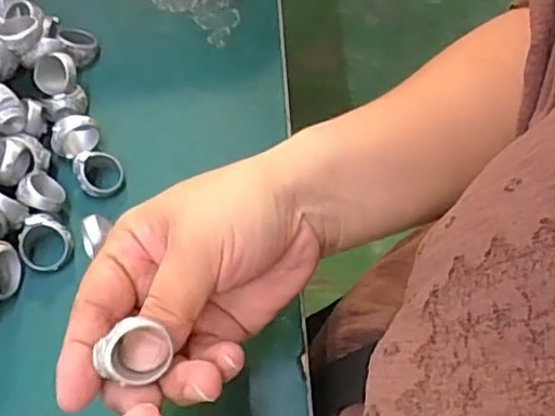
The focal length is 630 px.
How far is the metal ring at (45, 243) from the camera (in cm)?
33.4
